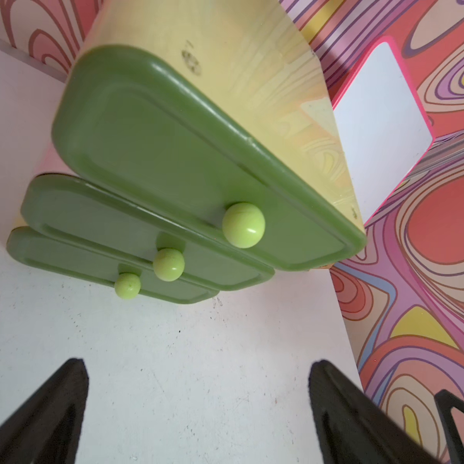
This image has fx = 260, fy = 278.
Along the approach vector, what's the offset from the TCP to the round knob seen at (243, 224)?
6.5 cm
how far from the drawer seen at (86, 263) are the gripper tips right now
16.6 cm
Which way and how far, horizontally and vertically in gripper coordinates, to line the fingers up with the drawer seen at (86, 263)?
10.3 cm to the left and 3.9 cm down
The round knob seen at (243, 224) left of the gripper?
no
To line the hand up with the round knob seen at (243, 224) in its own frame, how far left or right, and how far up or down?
2.1 cm to the right and 2.5 cm up
